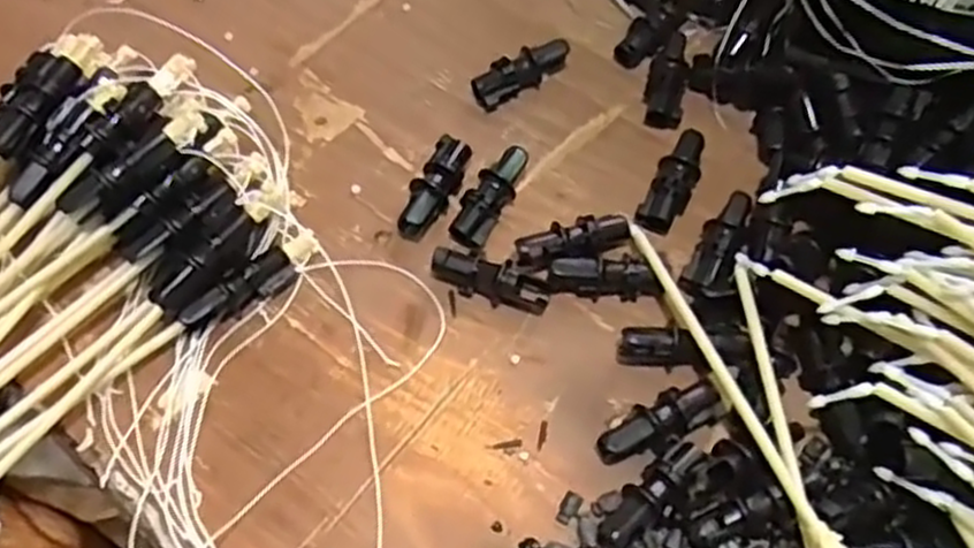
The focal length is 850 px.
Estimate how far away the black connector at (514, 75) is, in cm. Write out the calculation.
Edge pixels: (473, 96), (569, 45)
Physical size ≈ 7.0 cm
Size in pixels = sqrt((569 - 473)^2 + (96 - 45)^2) = 109 px
Depth = focal length * physical size / size in pixels = 850 * 7.0 / 109 = 54.6 cm
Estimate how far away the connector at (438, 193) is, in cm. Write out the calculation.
Edge pixels: (464, 142), (401, 237)
Physical size ≈ 6.7 cm
Size in pixels = sqrt((464 - 401)^2 + (237 - 142)^2) = 114 px
Depth = focal length * physical size / size in pixels = 850 * 6.7 / 114 = 50.0 cm
